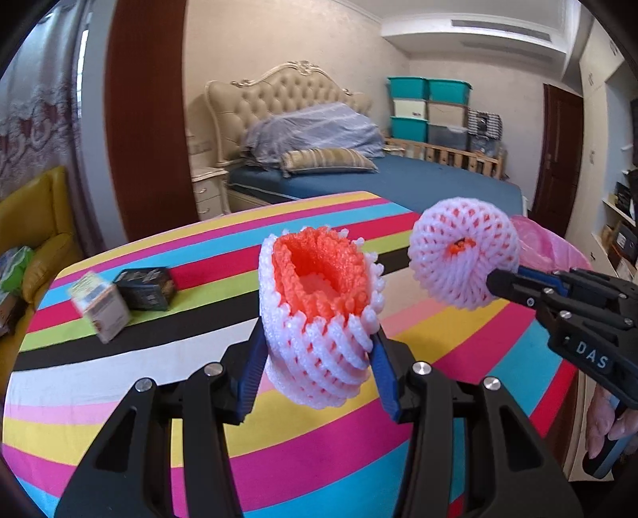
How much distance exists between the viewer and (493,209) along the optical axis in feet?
0.418

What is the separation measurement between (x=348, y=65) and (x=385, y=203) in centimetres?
286.5

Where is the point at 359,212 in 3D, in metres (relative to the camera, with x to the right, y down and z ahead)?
(0.081, -0.096, 0.481)

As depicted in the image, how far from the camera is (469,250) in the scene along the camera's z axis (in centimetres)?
13.8

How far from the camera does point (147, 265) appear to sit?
12.84 inches

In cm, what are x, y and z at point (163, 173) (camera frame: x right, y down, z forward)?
(-48.0, -27.0, 61.7)

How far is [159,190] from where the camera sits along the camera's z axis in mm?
628

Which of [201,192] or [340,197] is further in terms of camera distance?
[201,192]

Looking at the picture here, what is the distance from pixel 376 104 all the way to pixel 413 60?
5.272ft

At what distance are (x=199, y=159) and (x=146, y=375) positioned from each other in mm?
1940

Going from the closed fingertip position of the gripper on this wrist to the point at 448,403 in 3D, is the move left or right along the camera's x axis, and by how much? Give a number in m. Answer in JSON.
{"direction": "right", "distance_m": 0.037}

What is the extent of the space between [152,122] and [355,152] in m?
1.161

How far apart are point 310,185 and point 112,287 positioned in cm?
111.7

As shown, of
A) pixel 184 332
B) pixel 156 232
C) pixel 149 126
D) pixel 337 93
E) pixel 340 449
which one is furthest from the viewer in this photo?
pixel 337 93

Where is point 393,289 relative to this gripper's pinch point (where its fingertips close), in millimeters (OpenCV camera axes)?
(87, -2, 147)

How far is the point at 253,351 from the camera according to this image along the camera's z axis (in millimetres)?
82

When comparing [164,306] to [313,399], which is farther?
[164,306]

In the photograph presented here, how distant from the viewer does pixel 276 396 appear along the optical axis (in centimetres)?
16.6

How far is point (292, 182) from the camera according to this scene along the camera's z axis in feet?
4.253

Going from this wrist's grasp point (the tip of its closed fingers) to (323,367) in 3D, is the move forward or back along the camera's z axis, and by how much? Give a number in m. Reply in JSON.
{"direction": "back", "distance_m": 0.047}

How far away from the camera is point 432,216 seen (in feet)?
0.467

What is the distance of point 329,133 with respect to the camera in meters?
1.734

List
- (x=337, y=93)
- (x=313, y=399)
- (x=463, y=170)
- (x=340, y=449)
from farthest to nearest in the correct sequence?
(x=337, y=93) → (x=463, y=170) → (x=340, y=449) → (x=313, y=399)

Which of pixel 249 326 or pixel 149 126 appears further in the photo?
pixel 149 126

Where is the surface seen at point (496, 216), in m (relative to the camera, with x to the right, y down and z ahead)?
(0.113, -0.028, 0.125)

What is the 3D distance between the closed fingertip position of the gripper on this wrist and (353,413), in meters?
0.083

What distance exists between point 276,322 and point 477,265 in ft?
0.430
